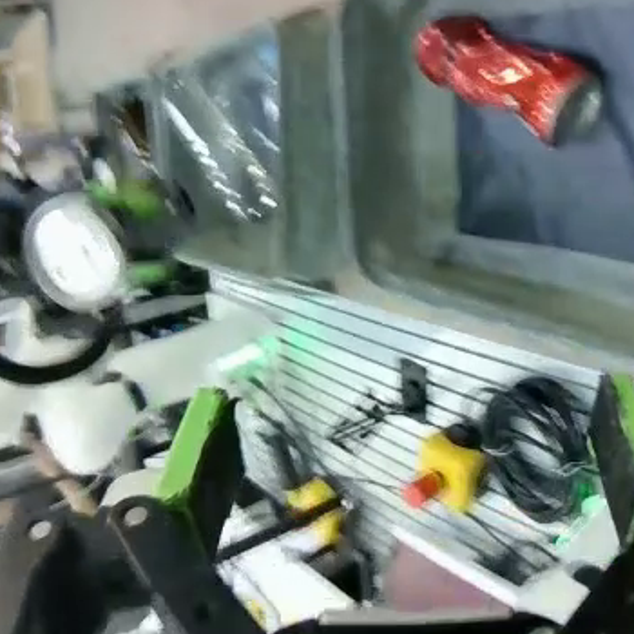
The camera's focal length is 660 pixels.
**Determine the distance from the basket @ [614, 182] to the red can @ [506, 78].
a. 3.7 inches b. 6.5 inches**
a

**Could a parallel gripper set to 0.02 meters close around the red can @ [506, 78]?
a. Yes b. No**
b

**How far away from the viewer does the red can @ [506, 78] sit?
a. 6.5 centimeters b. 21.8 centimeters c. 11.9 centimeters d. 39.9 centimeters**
d

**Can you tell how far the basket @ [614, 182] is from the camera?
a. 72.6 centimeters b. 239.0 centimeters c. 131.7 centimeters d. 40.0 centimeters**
d

